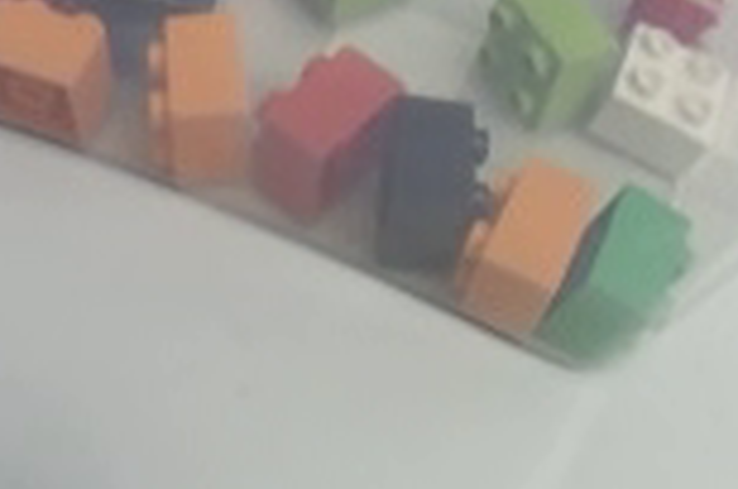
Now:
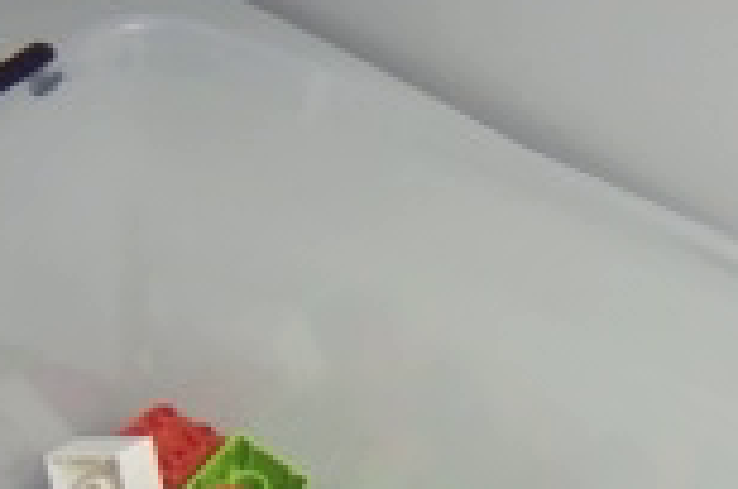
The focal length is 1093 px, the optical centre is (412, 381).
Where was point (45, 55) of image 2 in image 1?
out of view
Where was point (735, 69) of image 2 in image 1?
out of view
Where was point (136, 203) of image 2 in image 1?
out of view
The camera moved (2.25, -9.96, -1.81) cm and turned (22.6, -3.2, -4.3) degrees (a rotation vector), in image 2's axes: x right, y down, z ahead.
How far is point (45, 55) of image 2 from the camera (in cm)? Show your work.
In image 1: out of view, so can't triangulate
Depth ≈ 27.6 cm
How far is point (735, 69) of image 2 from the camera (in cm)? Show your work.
In image 1: out of view, so can't triangulate
Depth ≈ 52.5 cm
